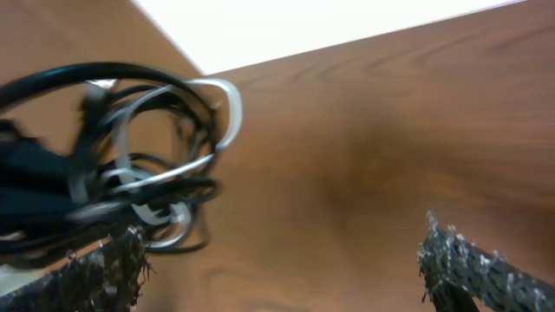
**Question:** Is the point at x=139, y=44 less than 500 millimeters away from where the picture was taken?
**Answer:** no

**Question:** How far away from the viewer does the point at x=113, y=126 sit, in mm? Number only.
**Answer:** 164

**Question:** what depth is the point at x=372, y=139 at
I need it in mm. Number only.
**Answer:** 437

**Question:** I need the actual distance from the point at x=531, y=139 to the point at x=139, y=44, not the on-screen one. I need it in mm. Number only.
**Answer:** 1024

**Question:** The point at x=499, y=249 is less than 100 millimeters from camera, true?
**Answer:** no

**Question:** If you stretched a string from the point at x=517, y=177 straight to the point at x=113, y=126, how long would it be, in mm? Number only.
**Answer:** 376

